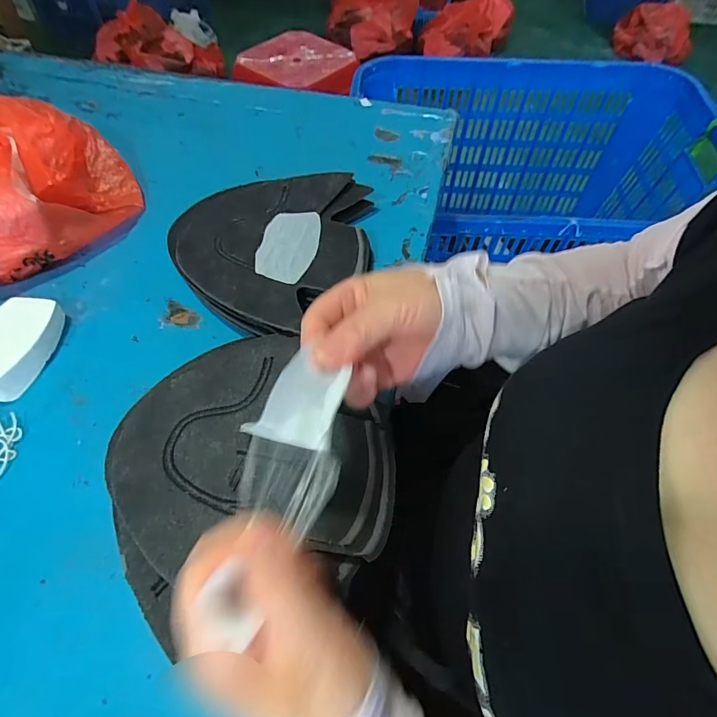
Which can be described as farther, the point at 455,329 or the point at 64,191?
the point at 64,191

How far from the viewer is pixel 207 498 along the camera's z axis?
0.885 feet

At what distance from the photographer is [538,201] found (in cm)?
108.2

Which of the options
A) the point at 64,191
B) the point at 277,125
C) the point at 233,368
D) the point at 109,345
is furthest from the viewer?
the point at 277,125

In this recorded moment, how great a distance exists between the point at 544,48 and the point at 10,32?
2.264 metres

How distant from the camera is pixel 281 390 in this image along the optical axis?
20.8cm

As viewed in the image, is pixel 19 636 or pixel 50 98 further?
pixel 50 98

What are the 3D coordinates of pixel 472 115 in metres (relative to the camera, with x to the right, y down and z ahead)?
(0.239, -0.516, 0.932)

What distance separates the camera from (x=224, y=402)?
312 millimetres

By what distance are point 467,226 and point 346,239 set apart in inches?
11.74

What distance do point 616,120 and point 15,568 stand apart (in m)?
1.215

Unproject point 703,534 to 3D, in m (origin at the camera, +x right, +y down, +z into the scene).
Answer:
(0.125, 0.065, 0.153)

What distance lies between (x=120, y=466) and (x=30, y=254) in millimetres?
257

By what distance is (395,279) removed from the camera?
0.259 meters

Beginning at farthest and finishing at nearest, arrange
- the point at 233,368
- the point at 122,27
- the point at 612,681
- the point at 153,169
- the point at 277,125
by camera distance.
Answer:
1. the point at 122,27
2. the point at 277,125
3. the point at 153,169
4. the point at 233,368
5. the point at 612,681

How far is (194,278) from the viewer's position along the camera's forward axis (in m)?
0.385

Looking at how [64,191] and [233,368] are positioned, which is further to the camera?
[64,191]

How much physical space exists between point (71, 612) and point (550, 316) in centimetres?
38.8

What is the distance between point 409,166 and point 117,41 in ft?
6.691

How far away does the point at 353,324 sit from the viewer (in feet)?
0.775

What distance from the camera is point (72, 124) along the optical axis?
480 mm

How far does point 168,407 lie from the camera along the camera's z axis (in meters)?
0.311

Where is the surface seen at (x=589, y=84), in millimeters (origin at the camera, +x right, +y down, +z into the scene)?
(457, -542, 879)
